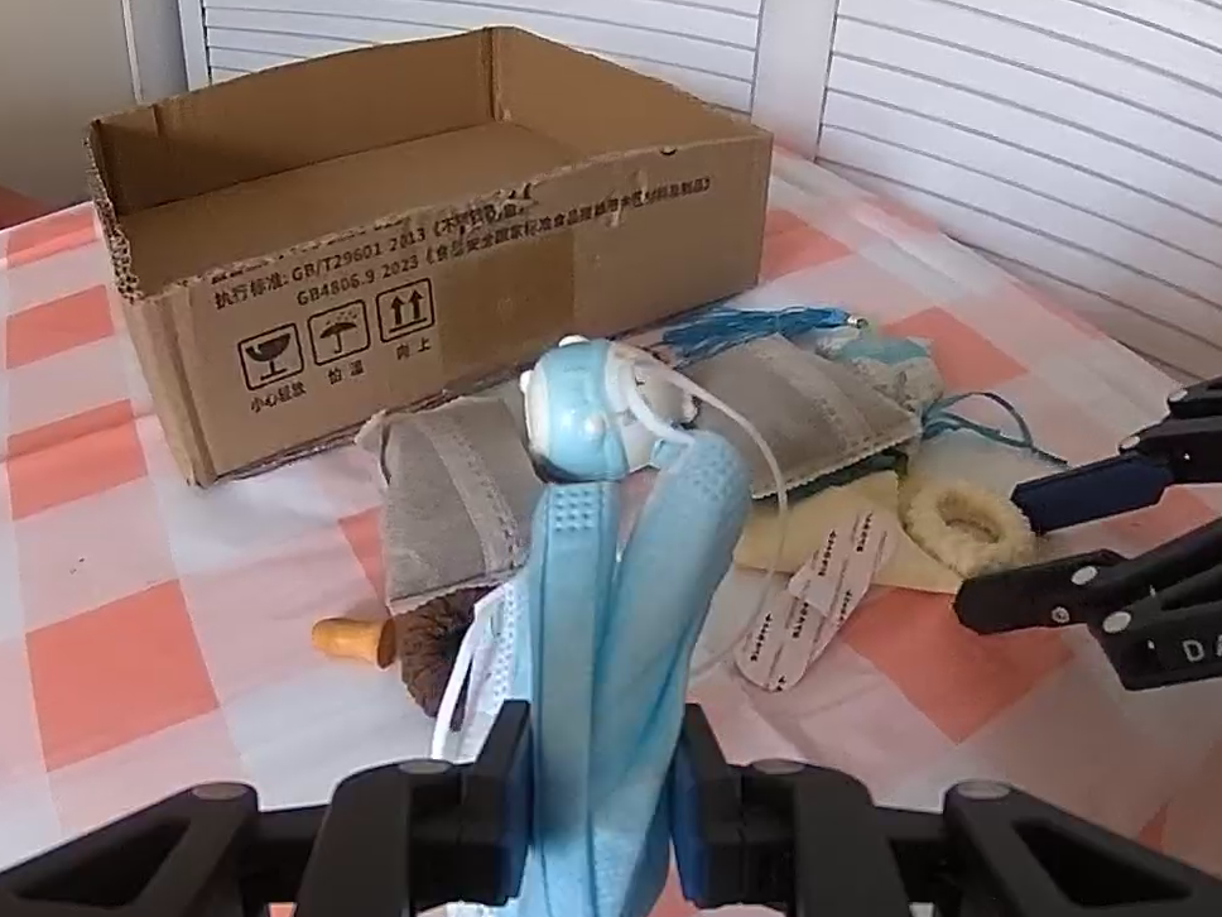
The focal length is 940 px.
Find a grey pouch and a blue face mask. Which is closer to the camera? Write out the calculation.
Grey pouch: pixel (457, 465), depth: about 28.2 cm
Blue face mask: pixel (590, 635), depth: about 13.9 cm
Depths: 13.9 < 28.2
Closer to the camera: blue face mask
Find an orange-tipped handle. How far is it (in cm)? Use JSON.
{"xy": [337, 635], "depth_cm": 25.3}
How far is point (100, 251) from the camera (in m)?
0.443
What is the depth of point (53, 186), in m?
0.931
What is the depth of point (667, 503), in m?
0.155
